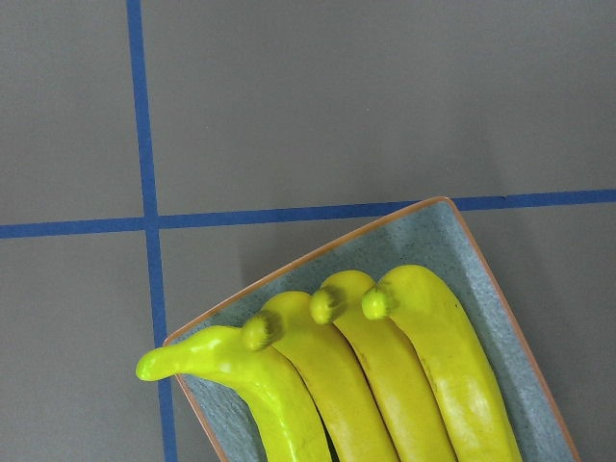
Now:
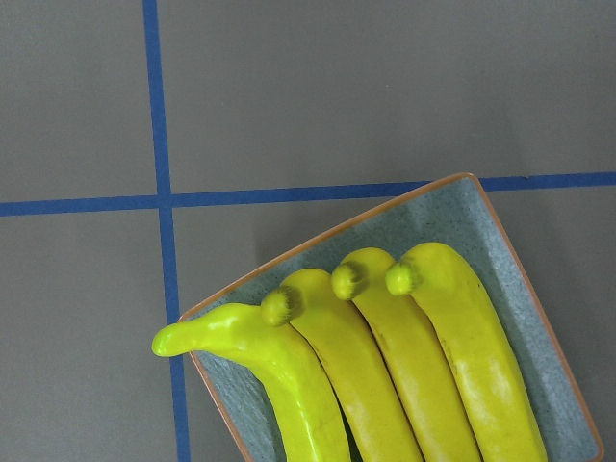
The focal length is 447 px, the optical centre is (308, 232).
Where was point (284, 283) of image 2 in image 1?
[266, 306]
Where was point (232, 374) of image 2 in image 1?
[217, 395]
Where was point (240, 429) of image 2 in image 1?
[225, 448]
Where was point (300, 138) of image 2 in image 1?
[284, 160]
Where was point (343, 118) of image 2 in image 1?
[325, 141]
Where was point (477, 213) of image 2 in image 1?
[454, 235]
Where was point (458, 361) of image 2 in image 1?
[437, 379]
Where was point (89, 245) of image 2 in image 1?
[77, 267]
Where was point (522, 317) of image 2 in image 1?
[499, 335]
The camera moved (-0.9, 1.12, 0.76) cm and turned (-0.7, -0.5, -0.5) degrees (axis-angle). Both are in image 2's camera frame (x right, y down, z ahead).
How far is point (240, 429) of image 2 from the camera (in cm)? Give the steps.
Same point in image 1: (225, 448)
Lens distortion: small
With the camera's turn undone = (225, 448) rotated by (0.7, 0.5, 0.5) degrees = (228, 440)
Disparity in x = 228 − 240 = -12 px
Pixels from centre = 228 − 308 = -80 px
Depth = (focal length × move right − pixels from centre × move ahead) / disparity = (447 × (-0.9) − (-80) × 0.76) / (-12) = (-402.3 − (-60.8)) / (-12) = -341.5 / (-12) = 28.5 cm
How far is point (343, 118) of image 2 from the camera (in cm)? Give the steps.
Same point in image 1: (325, 141)
Lens distortion: small
With the camera's turn undone = (325, 141) rotated by (0.7, 0.5, 0.5) degrees = (330, 135)
Disparity in y = 135 − 118 = 17 px
Pixels from centre = 135 − 232 = -97 px
Depth = (focal length × move down − pixels from centre × move ahead) / disparity = (447 × 1.12 − (-97) × 0.76) / 17 = (500.64 − (-73.72)) / 17 = 574.36 / 17 = 33.8 cm
